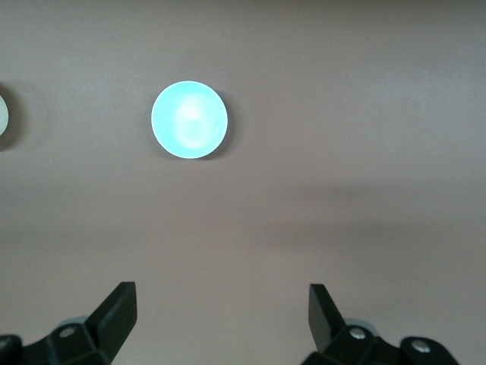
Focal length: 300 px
Taken left-right from the claw, the blue bowl at 188,119 is located 8.1 centimetres left.
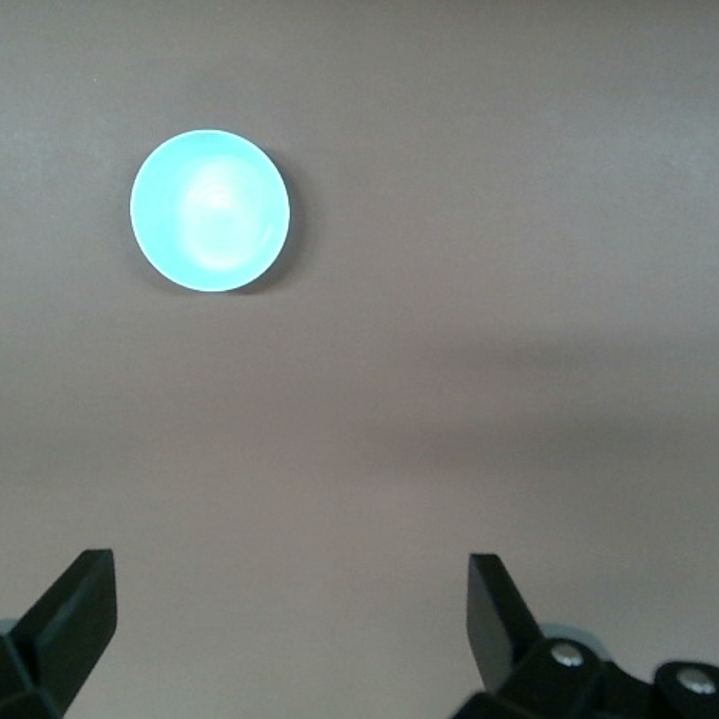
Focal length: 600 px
Taken left-right from the claw, the blue bowl at 209,211 is located 9.0 centimetres left.
